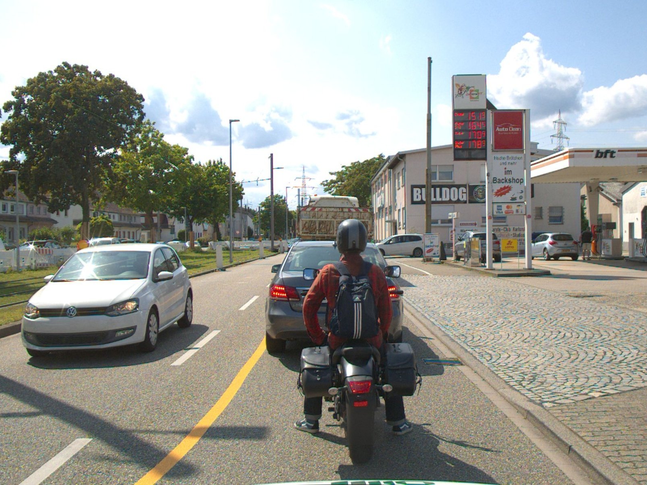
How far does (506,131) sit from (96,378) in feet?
69.6

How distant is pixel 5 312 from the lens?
1490cm

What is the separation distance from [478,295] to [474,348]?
24.2ft

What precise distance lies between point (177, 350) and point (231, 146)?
33.8 meters

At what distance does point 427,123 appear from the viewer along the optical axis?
1441 inches

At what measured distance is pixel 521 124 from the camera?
25344 mm

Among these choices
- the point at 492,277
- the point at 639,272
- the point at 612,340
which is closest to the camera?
the point at 612,340

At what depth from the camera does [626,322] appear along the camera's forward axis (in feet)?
34.3

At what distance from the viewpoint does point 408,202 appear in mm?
49498

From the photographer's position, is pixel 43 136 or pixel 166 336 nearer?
pixel 166 336

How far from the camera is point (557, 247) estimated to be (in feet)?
115

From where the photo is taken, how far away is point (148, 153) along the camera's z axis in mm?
58757

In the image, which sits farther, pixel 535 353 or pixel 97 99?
pixel 97 99

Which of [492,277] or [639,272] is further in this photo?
[639,272]

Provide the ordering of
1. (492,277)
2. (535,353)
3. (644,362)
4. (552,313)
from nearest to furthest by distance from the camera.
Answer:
(644,362) < (535,353) < (552,313) < (492,277)

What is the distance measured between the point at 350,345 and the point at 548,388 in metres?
3.08

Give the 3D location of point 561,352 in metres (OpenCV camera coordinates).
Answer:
(2.99, 1.31, 8.09)

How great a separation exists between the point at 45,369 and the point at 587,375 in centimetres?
639

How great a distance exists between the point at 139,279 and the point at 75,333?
1.18m

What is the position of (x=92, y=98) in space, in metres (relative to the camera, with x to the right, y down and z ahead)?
(-13.60, -8.11, 39.06)

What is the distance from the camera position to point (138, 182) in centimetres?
5434

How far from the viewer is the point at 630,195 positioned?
1890 inches

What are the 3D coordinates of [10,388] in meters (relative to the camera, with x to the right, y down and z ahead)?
(-3.33, 1.48, 7.09)
